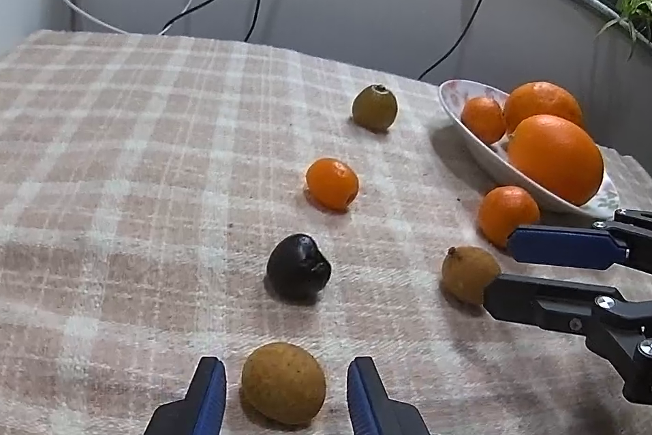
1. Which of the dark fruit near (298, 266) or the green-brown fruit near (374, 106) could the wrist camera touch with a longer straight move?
the green-brown fruit
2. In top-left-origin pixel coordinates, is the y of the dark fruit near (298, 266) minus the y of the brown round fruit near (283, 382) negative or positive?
negative
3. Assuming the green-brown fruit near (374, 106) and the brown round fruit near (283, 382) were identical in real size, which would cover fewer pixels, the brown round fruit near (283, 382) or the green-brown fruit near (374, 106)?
the green-brown fruit
